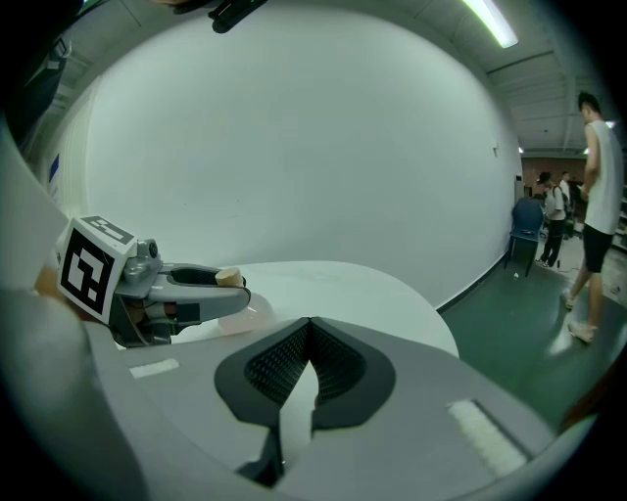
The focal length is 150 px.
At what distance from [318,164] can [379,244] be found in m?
0.39

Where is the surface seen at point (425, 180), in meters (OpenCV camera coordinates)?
(0.528, -0.323, 0.563)

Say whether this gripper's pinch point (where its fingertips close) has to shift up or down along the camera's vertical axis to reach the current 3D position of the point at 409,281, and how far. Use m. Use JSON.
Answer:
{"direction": "down", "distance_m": 0.116}

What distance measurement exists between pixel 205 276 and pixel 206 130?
536mm

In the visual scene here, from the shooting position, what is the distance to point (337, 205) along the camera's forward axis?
1.700 feet

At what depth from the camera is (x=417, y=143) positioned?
0.51 meters

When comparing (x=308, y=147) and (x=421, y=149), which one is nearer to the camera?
(x=308, y=147)

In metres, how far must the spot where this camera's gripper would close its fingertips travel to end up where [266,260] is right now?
0.43

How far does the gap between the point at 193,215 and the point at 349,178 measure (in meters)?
0.57

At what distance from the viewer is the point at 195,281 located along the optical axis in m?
0.16

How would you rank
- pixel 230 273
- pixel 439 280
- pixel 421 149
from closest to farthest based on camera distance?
pixel 230 273 → pixel 421 149 → pixel 439 280

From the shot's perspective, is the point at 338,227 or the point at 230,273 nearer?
the point at 230,273

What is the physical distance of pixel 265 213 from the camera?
475mm

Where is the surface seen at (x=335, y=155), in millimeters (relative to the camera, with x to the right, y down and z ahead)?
(79, -334, 472)

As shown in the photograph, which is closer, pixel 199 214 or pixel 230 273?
pixel 230 273

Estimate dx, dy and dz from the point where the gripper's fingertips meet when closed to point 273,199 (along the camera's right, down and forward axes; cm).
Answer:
(-12.4, -21.9, 36.3)

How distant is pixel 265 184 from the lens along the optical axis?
452mm

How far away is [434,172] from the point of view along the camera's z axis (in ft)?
1.84

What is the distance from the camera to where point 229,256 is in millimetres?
482

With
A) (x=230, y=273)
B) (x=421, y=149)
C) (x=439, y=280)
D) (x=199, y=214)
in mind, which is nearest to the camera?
(x=230, y=273)

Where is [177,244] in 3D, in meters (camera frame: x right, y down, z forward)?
(-0.495, -0.018, 0.430)

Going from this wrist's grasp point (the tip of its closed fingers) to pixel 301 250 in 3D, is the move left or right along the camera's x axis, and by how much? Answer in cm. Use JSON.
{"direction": "left", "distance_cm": 3.7}

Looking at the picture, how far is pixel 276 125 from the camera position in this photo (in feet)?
1.34

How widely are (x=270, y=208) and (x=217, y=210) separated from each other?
0.18m

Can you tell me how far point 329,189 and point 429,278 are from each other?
759mm

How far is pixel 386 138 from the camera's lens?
485 mm

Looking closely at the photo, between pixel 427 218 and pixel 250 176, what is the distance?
2.593 feet
